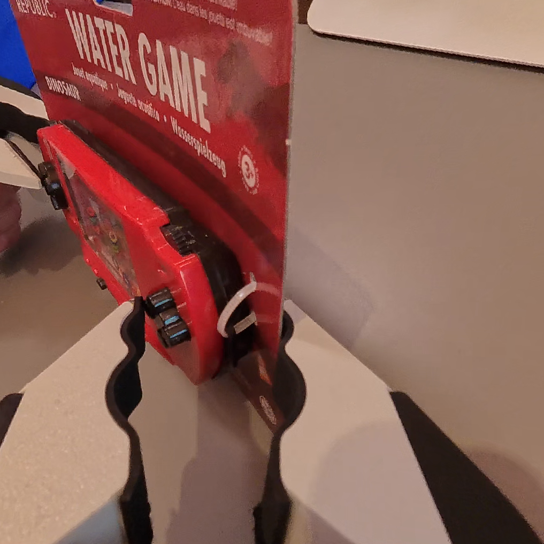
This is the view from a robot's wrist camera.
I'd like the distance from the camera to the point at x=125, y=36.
12.9 centimeters

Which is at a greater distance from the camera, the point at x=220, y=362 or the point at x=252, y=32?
the point at x=220, y=362

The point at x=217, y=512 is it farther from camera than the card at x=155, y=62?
yep

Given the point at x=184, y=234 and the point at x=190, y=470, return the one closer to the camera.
the point at x=184, y=234

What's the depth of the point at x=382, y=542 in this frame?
6.1 centimeters

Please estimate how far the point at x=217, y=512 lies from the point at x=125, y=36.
16.5 centimeters

